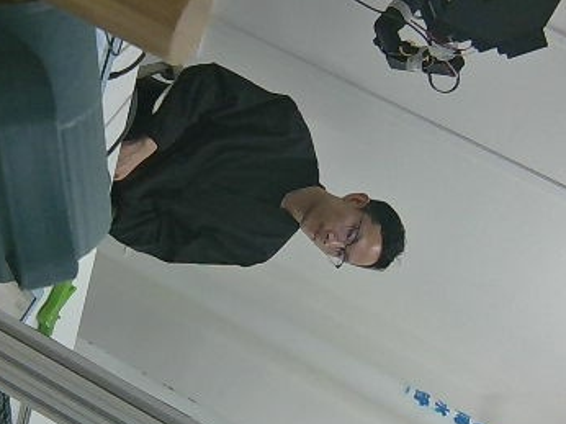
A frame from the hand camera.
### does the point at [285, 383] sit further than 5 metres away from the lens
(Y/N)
N

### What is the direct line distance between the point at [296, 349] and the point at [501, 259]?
Roughly 0.78 metres

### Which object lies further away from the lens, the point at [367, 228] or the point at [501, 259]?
The point at [501, 259]

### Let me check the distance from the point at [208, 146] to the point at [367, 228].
Roughly 0.45 metres

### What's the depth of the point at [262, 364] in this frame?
Roughly 2.70 metres

